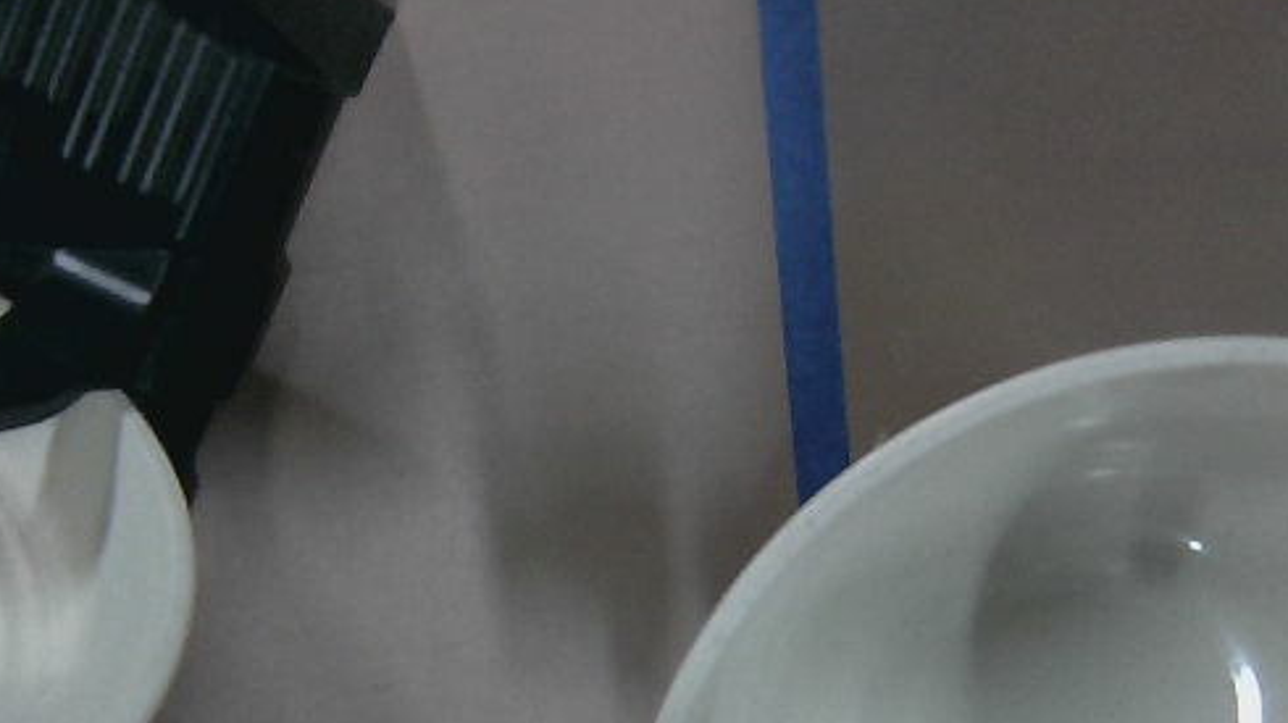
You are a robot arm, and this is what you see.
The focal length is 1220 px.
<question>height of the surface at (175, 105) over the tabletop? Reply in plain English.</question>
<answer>The surface at (175, 105) is 1.8 cm above the tabletop.</answer>
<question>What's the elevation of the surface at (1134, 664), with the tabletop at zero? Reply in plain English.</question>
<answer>Relative to the tabletop, the height of the surface at (1134, 664) is 0.0 cm.</answer>
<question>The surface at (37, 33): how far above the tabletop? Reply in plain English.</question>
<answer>Measured up from the tabletop, the surface at (37, 33) is at 1.6 cm.</answer>
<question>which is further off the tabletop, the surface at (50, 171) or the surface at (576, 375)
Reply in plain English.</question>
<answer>Of the surface at (50, 171) and the surface at (576, 375), the surface at (50, 171) is higher.</answer>
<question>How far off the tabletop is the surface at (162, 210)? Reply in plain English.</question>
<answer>Relative to the tabletop, the height of the surface at (162, 210) is 2.0 cm.</answer>
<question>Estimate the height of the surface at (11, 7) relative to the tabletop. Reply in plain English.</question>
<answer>Relative to the tabletop, the height of the surface at (11, 7) is 1.6 cm.</answer>
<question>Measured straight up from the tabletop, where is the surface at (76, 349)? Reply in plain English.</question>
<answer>Relative to the tabletop, the height of the surface at (76, 349) is 3.0 cm.</answer>
